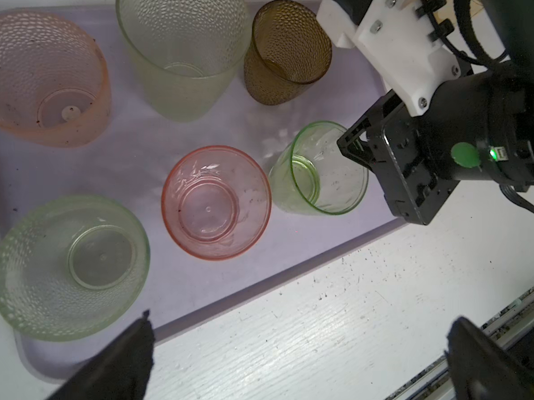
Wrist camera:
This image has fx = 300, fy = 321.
How far ahead along the tool axis is the tray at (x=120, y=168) from the TCP? Answer: 16.8 cm
what sideways move puts the gripper in line with the tray? Answer: 14.9 cm left
